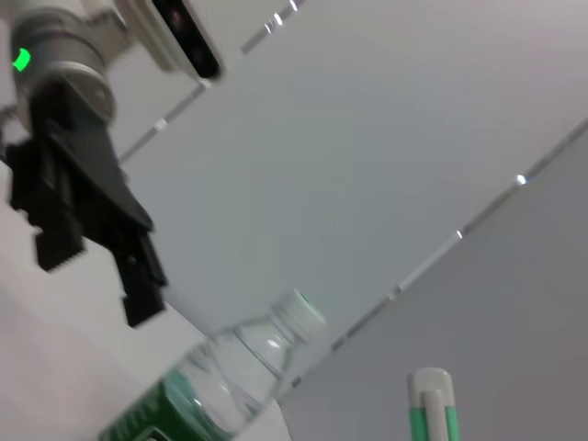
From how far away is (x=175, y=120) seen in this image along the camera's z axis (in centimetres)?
71.2

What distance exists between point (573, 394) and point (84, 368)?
1.441 ft

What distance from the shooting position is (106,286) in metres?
0.62

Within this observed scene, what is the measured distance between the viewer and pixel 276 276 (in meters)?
0.79

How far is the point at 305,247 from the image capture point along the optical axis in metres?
0.78

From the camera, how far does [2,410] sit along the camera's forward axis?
33.8 centimetres

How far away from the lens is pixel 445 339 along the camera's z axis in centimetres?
69.0

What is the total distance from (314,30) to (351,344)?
1.428 feet

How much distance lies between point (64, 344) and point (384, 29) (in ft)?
1.74

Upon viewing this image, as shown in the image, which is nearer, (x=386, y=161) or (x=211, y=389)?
(x=211, y=389)

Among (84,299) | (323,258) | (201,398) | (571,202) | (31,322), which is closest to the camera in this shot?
(201,398)

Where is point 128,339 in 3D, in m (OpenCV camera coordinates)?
(-0.174, 0.119, 0.566)

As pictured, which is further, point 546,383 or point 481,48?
point 481,48

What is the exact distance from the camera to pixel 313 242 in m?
0.78

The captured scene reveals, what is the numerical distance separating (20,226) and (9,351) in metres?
0.20

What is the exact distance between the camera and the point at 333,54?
2.365ft

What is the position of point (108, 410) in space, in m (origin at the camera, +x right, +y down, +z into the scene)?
(-0.149, 0.147, 0.438)

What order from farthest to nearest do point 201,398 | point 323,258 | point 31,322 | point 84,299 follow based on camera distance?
point 323,258 → point 84,299 → point 31,322 → point 201,398

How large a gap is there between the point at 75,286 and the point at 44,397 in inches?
7.50

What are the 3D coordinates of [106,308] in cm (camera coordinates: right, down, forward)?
(-20.2, 9.0, 58.2)

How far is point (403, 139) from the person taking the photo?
76.6cm

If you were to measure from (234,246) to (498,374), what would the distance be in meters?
0.37

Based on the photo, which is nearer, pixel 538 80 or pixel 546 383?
pixel 546 383
